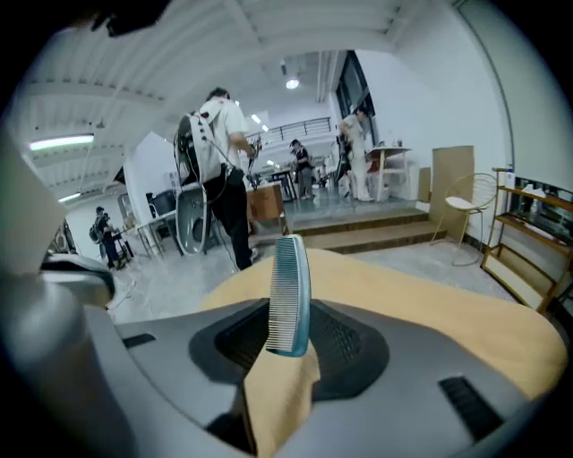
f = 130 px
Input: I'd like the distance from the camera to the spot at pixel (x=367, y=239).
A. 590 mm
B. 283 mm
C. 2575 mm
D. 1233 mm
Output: D.
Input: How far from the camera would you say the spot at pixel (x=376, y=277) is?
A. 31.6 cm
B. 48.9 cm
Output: A.
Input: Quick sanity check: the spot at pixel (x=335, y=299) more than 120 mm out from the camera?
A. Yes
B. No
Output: A.
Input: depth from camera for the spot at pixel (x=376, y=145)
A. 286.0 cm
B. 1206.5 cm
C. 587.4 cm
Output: A.
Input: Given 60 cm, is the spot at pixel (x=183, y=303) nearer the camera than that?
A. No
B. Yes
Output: A.
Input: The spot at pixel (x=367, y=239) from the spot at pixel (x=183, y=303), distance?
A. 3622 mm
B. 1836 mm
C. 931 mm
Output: B.
